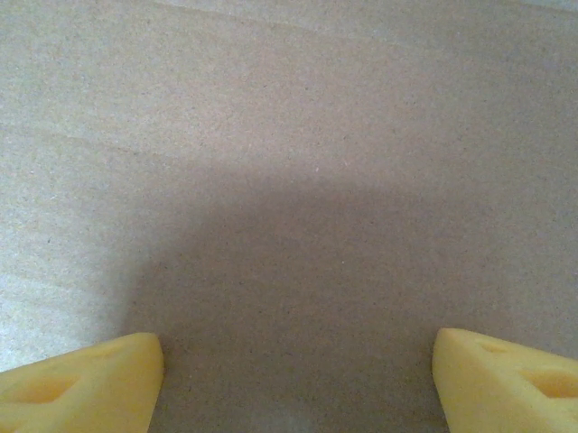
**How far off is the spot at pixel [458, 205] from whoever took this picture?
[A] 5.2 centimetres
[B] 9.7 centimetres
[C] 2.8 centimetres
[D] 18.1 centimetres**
B

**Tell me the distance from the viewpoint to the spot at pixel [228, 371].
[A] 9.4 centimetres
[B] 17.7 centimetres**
A

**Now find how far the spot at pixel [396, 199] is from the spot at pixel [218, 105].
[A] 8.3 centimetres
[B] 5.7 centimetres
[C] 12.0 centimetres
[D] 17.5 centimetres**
B

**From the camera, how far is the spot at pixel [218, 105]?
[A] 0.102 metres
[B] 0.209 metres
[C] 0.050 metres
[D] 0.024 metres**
A

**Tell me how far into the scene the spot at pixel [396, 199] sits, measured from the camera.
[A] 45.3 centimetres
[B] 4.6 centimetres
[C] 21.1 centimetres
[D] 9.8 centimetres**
D

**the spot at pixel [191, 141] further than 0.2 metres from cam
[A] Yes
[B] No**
B

